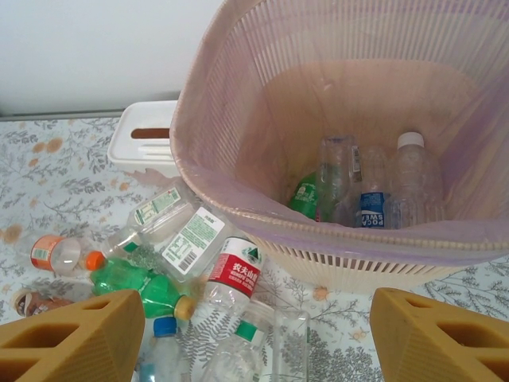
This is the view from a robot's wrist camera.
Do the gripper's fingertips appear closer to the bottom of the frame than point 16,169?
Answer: yes
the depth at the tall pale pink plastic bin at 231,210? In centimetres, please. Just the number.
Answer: 17.0
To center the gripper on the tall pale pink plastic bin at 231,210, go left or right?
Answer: left
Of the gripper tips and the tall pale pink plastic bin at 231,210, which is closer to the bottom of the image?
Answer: the gripper tips
